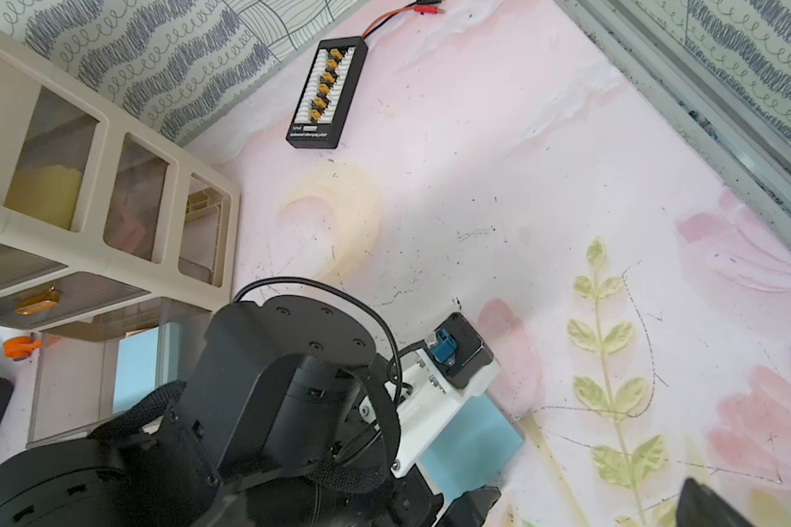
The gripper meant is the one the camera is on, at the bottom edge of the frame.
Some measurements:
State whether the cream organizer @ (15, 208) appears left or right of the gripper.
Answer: Left.
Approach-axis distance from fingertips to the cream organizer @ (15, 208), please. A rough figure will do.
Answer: 10 inches.
